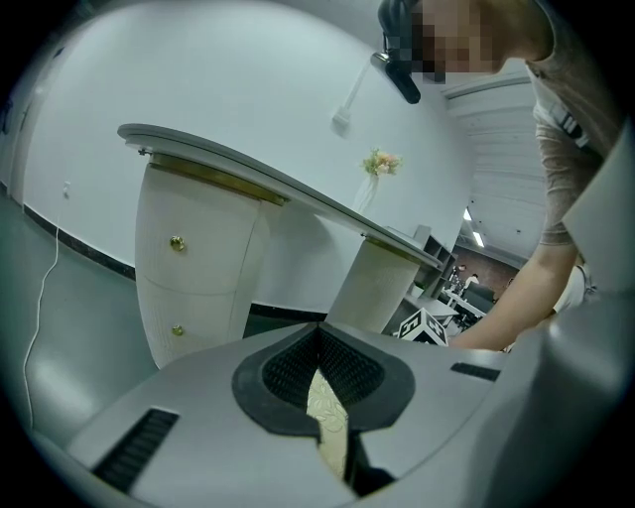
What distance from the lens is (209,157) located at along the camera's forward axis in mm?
149

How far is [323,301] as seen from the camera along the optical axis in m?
1.070

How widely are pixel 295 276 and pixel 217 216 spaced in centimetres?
71.9

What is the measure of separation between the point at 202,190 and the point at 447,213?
6.576ft

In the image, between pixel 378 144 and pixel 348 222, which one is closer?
pixel 348 222

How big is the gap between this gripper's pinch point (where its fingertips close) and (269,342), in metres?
0.050

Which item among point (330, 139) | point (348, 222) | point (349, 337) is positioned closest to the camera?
point (349, 337)

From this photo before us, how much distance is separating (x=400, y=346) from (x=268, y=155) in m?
0.847

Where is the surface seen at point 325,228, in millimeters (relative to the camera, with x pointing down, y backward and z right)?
(-144, -888, 47)

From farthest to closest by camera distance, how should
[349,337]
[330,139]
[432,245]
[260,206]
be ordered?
[432,245]
[330,139]
[260,206]
[349,337]

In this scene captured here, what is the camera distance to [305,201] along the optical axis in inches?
10.27

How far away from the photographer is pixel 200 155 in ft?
0.465

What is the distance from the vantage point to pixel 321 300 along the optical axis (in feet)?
3.480

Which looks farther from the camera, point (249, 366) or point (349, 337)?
point (349, 337)

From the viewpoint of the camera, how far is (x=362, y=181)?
0.870 m

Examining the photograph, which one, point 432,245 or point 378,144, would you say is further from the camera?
point 432,245

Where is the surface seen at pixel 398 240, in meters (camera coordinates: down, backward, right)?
(-0.035, -0.398, 0.228)

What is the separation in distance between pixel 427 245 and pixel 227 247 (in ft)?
5.225

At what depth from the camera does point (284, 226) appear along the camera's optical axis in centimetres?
80.4

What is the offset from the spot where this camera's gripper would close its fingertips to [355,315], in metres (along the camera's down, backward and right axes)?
(0.227, -0.526, 0.161)

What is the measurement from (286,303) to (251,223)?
788 millimetres

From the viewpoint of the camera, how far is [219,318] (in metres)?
0.335

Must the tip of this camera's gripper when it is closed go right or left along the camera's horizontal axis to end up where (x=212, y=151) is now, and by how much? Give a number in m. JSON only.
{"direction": "left", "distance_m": 0.139}

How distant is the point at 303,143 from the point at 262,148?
212 mm

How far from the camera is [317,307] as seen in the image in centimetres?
106.7

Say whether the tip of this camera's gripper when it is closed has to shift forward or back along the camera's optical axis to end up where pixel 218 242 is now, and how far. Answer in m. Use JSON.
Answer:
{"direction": "forward", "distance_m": 0.151}

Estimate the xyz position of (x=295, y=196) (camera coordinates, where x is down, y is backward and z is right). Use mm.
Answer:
(-96, -247, -39)
